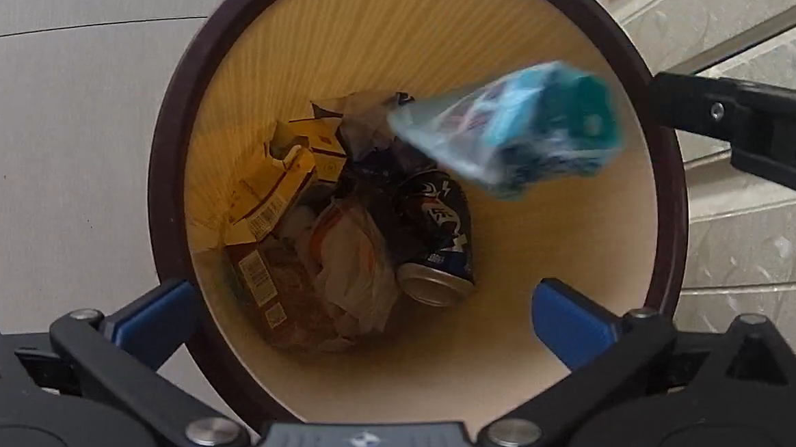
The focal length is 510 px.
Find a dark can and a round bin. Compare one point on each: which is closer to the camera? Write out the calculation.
Dark can: pixel (438, 278), depth ~ 35.5 cm
Round bin: pixel (423, 9), depth ~ 27.4 cm
Compare the depths: 27.4 < 35.5
Closer to the camera: round bin
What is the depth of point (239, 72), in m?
0.22
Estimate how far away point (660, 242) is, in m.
0.23
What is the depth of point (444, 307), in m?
0.38
